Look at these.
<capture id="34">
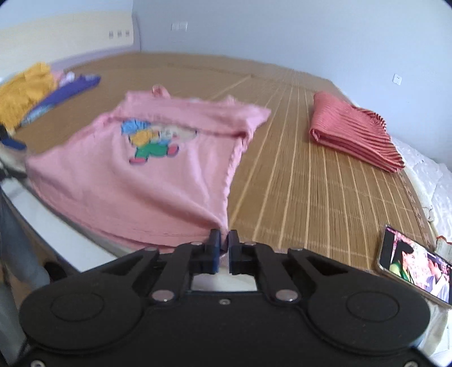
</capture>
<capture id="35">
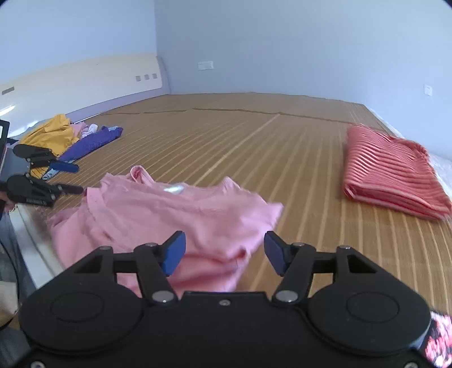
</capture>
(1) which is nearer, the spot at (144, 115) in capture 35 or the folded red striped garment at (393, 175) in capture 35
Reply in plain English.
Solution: The folded red striped garment at (393, 175) in capture 35 is nearer.
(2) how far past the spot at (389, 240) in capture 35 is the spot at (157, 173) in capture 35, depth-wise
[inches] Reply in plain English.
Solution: Around 8.1 inches deeper.
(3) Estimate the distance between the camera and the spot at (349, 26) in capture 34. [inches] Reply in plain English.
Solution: Estimated at 44.7 inches.
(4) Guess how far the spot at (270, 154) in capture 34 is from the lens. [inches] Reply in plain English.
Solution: Estimated at 12.4 inches.
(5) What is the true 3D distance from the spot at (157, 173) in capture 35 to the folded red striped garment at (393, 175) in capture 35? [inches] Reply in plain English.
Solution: Approximately 16.8 inches.
